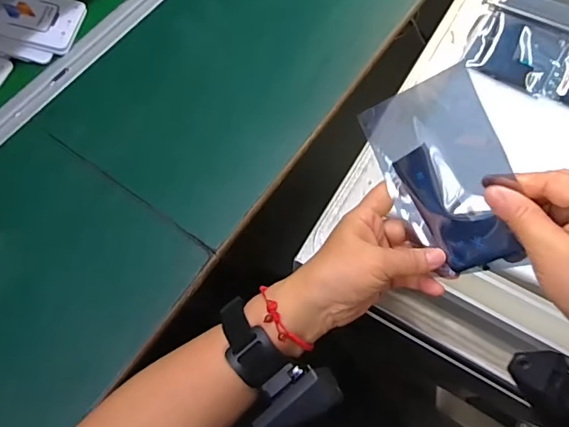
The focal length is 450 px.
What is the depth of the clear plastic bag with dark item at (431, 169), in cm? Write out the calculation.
Endpoints: (406, 90), (488, 269)
Actual size ≈ 14.9 cm
Size in the image = √((488 - 406)² + (269 - 90)²) = 197 px
Depth = focal length · actual size / size in the image = 450 · 14.9 / 197 = 34.0 cm
